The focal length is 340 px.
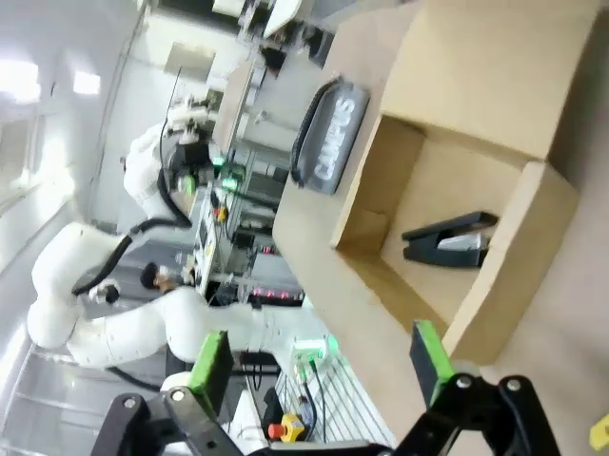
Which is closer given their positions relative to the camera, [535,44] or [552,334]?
[535,44]

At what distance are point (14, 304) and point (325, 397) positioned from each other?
3.354 meters

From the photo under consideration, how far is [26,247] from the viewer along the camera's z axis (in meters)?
2.654

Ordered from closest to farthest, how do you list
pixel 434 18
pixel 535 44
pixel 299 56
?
1. pixel 535 44
2. pixel 434 18
3. pixel 299 56

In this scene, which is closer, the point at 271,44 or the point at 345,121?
the point at 345,121

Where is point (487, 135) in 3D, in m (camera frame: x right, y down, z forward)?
(0.149, -0.082, 0.244)

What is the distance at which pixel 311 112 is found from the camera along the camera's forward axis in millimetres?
590

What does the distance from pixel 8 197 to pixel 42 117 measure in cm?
84.5

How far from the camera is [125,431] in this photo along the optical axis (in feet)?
0.249

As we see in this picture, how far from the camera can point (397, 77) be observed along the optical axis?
1.205 feet

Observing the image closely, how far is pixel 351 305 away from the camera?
1.756ft

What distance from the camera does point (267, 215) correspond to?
2.354 m

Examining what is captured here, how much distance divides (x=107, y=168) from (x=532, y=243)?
635.3 cm

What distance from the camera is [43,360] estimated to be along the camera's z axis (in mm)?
2825

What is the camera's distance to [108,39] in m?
3.501

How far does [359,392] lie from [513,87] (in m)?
0.653

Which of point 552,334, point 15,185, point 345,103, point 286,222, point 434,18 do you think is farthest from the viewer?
point 15,185

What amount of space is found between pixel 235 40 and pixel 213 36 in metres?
0.381

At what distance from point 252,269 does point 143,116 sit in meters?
4.255

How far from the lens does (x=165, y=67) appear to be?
4922 mm

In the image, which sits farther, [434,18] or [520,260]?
[434,18]

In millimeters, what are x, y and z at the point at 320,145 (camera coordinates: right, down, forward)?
(28, -165, 613)

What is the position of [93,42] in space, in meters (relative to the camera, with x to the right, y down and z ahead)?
(-2.503, -2.299, 3.058)
